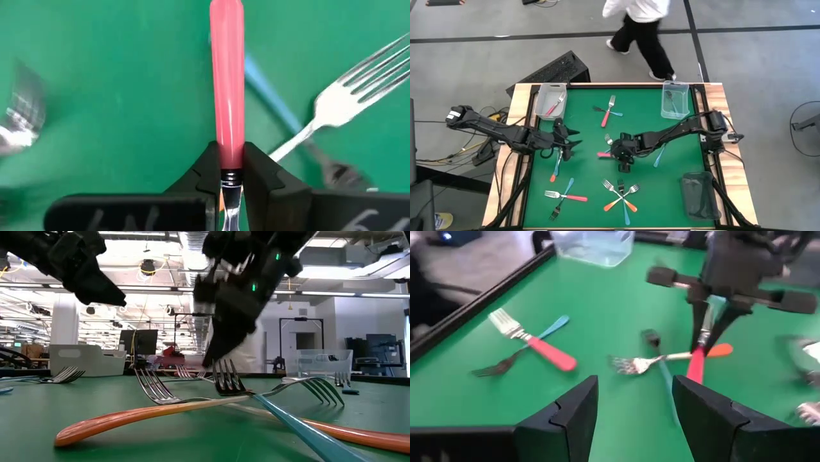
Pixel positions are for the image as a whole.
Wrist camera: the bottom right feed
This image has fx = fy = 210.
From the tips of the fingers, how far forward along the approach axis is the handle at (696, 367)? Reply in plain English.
Looking down the gripper's axis, the fingertips are behind the handle at (696, 367) by 13.3 cm.
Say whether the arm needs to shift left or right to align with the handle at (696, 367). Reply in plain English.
Relative to my fingers, the handle at (696, 367) is on my right.
